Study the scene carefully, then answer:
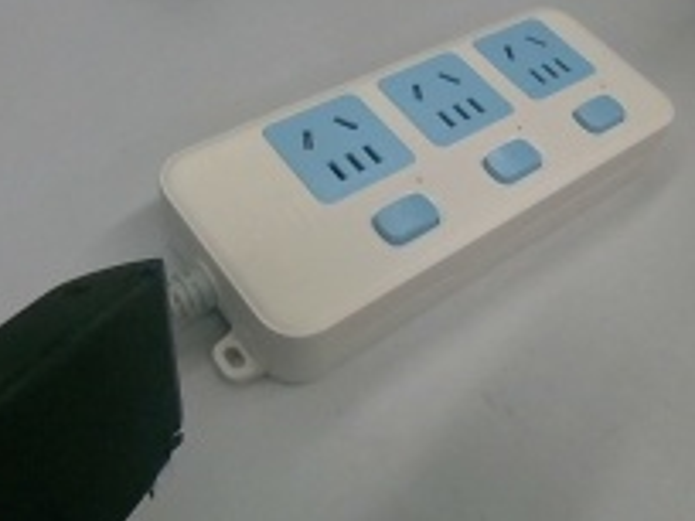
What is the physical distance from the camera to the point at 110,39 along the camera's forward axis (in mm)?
287

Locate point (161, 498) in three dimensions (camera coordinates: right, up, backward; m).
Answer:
(-0.044, -0.059, -0.193)

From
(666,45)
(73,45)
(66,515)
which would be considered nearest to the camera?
(66,515)

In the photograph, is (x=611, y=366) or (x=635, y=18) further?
(x=635, y=18)

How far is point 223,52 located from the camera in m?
0.287

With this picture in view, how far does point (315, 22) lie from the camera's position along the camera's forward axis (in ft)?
0.989

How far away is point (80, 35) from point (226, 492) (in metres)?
0.181

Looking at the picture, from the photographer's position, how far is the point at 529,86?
0.802 ft

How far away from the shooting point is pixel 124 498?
0.082m

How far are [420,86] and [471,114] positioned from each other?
0.064 ft

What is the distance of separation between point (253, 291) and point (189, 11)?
0.153m

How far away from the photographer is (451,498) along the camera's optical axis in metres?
0.196

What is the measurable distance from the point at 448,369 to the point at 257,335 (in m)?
0.057

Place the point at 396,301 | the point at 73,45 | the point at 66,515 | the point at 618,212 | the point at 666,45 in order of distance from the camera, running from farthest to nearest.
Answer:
1. the point at 666,45
2. the point at 73,45
3. the point at 618,212
4. the point at 396,301
5. the point at 66,515

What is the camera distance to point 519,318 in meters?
0.228

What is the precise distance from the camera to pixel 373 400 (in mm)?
211

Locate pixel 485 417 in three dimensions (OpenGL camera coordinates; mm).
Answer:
(40, -45, -209)

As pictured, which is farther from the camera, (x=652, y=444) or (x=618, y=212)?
(x=618, y=212)

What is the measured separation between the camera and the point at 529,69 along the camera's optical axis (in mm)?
249

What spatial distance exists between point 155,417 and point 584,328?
17.0cm

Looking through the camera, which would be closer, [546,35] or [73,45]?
[546,35]

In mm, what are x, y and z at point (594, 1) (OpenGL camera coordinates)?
(114, 120, -326)

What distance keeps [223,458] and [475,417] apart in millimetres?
68
